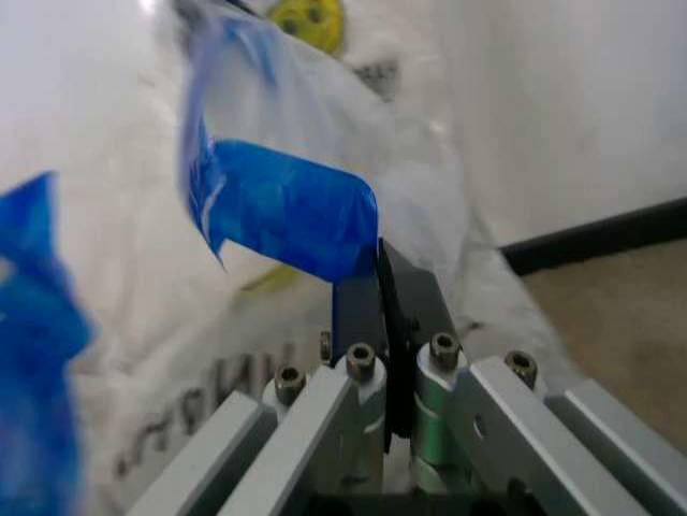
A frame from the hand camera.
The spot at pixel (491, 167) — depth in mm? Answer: About 493 mm from the camera.
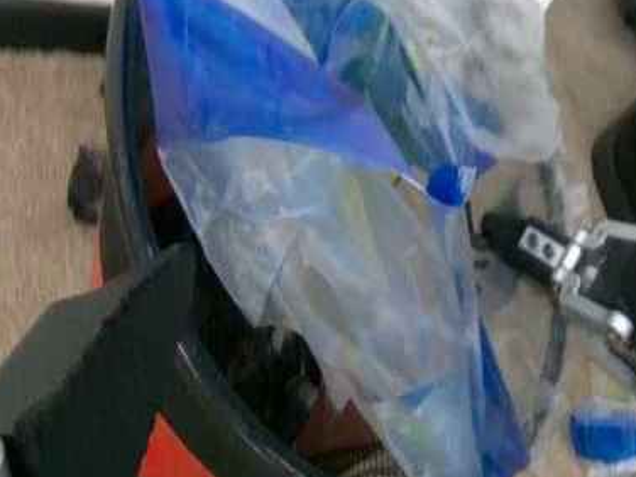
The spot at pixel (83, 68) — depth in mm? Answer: About 580 mm from the camera.
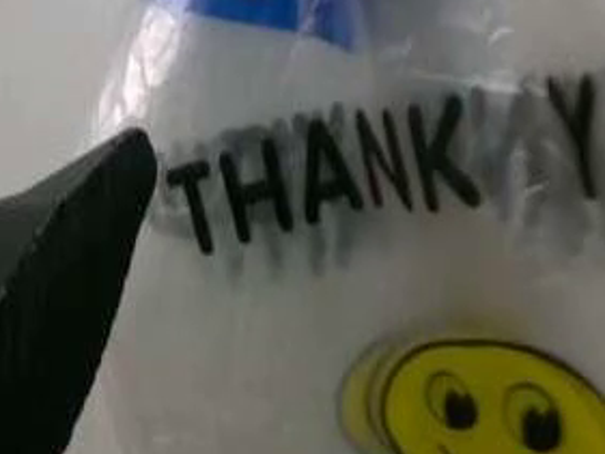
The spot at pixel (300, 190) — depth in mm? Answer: About 274 mm from the camera.
